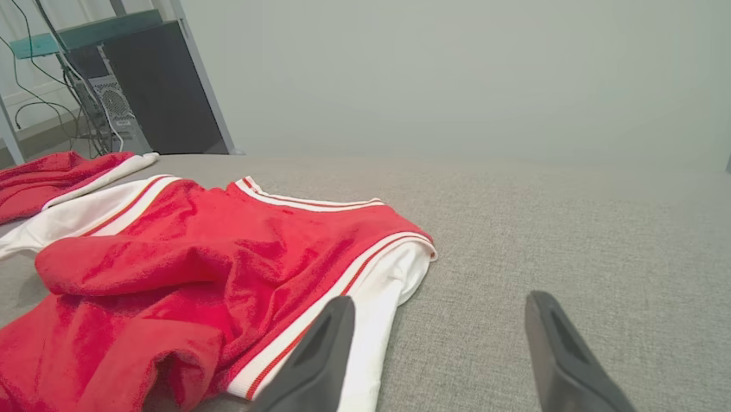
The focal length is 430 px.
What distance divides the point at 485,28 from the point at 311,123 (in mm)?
390

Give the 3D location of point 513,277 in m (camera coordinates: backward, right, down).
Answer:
(-0.254, 0.092, 0.044)

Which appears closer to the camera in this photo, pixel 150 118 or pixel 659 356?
pixel 659 356

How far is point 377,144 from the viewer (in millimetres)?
859

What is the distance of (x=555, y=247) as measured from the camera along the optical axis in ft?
0.902

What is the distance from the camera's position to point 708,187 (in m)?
0.322

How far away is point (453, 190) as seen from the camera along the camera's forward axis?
382 millimetres

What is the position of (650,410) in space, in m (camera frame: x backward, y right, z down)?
(-0.161, 0.125, 0.089)

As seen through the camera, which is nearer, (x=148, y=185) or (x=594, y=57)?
(x=148, y=185)

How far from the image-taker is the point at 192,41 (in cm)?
94.9

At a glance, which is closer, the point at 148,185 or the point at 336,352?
the point at 336,352

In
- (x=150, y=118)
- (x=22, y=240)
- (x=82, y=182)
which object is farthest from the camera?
(x=150, y=118)

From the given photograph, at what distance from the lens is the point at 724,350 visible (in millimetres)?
178

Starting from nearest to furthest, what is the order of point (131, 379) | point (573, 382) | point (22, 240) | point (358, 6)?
point (573, 382) < point (131, 379) < point (22, 240) < point (358, 6)

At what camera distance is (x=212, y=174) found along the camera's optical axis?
528 millimetres

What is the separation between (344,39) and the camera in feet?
2.594

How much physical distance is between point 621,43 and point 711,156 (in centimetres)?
22.2

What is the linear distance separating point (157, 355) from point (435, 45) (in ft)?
2.138

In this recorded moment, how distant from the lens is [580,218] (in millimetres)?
305

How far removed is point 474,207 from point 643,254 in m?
0.133

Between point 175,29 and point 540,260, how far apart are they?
6.066 ft

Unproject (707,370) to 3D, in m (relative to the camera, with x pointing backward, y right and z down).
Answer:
(-0.171, 0.161, 0.077)

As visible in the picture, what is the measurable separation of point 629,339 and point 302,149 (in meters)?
0.825
